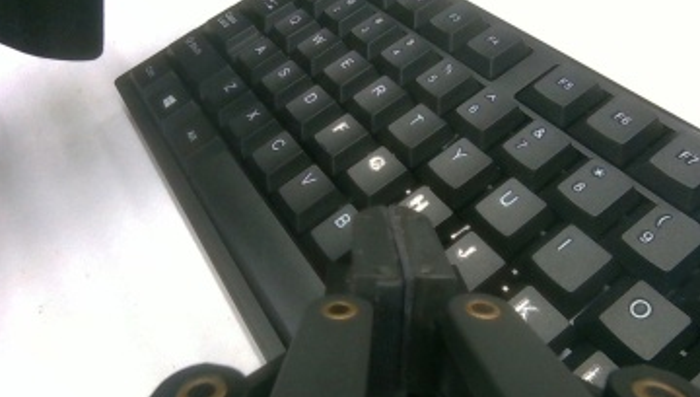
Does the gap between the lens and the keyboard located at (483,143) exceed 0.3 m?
no
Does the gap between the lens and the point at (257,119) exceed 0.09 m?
yes
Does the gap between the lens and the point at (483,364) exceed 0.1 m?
no
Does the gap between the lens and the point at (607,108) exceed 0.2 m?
no
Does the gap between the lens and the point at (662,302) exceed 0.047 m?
yes
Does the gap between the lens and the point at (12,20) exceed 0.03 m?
yes
